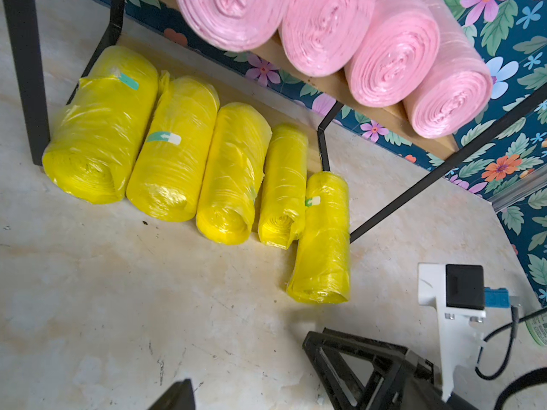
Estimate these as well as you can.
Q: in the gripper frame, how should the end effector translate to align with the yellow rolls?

Left 0.107 meters / up 0.040 meters

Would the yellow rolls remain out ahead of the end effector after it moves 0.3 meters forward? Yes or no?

No

